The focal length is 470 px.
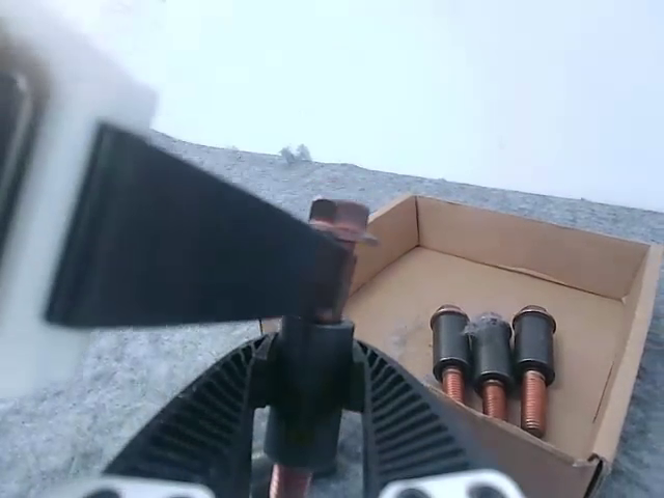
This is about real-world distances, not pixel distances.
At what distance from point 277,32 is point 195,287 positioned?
17.97 inches

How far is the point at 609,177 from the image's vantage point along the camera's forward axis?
370mm

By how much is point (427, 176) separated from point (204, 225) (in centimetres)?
40.4

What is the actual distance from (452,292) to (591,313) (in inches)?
2.93

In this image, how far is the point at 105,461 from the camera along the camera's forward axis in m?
0.19

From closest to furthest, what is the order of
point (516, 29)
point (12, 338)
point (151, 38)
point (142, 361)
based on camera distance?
point (12, 338), point (142, 361), point (516, 29), point (151, 38)

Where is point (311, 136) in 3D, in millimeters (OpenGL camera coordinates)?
(-33, 121, -501)

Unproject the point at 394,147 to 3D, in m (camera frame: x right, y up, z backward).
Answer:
(0.051, 0.099, -0.455)

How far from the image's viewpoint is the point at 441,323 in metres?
0.23

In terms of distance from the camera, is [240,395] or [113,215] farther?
[240,395]

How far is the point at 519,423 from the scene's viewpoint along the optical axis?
0.646 ft

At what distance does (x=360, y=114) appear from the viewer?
18.04 inches

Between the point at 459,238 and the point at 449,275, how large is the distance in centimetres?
2.9

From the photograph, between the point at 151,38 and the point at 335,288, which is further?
the point at 151,38

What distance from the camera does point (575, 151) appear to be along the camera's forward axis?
1.230ft

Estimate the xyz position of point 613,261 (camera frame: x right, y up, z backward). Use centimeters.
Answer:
(14.9, -0.7, -25.7)

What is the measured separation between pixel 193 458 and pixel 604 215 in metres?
0.37

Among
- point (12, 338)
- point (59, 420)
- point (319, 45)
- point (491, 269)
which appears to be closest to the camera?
point (12, 338)

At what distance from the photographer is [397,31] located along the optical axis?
1.323ft

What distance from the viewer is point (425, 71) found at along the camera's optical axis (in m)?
0.41

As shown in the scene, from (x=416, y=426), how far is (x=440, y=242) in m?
0.24

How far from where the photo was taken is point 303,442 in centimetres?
11.0

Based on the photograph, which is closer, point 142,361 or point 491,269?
point 142,361
